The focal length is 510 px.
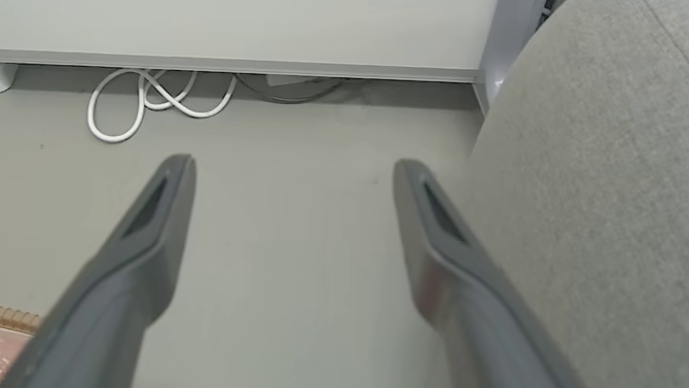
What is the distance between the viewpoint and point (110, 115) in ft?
2.14

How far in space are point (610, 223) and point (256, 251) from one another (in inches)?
15.10

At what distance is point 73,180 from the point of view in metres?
0.57

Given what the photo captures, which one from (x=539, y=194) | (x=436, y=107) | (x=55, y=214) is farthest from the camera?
(x=436, y=107)

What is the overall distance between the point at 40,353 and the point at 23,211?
0.58 metres

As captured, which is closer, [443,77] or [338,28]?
[338,28]

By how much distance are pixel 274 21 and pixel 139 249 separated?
1.803ft

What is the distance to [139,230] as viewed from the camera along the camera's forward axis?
0.08 meters

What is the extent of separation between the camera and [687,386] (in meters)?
0.16

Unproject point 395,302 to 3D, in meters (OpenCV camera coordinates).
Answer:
(0.048, 0.104, 0.507)

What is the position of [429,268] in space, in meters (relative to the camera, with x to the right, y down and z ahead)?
(0.013, 0.012, 0.083)

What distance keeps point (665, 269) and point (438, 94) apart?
576 millimetres

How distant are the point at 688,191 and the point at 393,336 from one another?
34.0 cm

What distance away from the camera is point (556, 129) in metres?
0.26

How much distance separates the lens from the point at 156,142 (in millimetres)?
625

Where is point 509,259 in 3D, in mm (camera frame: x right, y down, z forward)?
(90, 35, 289)

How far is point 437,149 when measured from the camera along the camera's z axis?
25.66 inches

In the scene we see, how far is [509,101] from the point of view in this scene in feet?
1.08

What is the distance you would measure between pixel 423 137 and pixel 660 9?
1.417ft

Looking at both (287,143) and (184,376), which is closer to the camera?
(184,376)

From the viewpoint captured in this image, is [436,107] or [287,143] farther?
[436,107]

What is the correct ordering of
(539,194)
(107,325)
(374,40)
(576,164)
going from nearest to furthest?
1. (107,325)
2. (576,164)
3. (539,194)
4. (374,40)

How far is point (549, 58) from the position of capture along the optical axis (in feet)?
0.93
